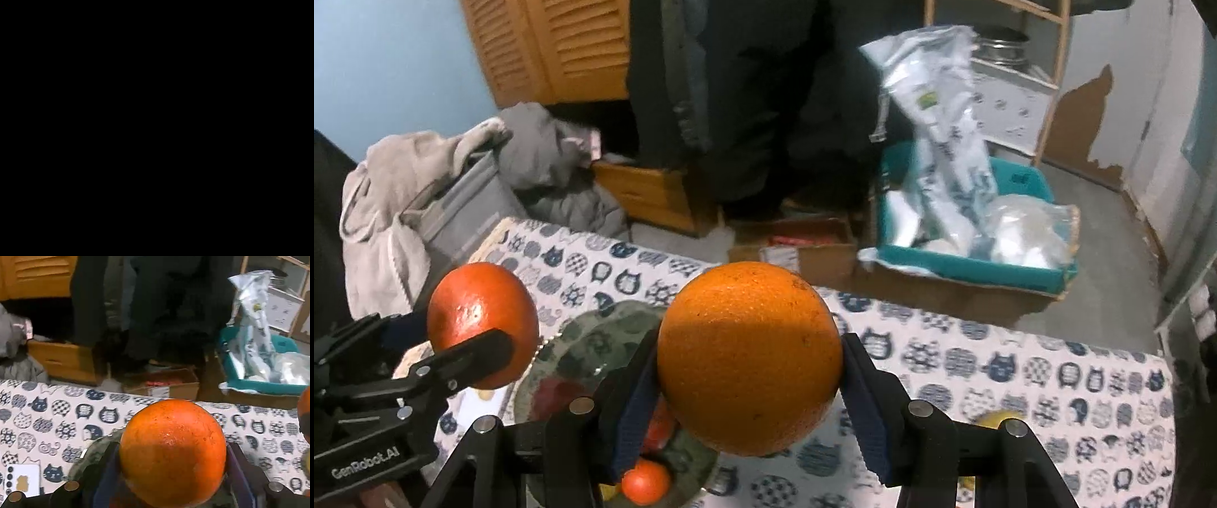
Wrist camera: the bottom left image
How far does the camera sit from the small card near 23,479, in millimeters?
270 mm.
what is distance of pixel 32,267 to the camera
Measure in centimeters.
53.4 cm.
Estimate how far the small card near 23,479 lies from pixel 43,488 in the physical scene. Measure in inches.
1.6 in.
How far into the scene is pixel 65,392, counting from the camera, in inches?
15.5 in.
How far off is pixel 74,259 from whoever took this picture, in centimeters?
51.6 cm.
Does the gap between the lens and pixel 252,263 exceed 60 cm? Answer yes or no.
Yes.
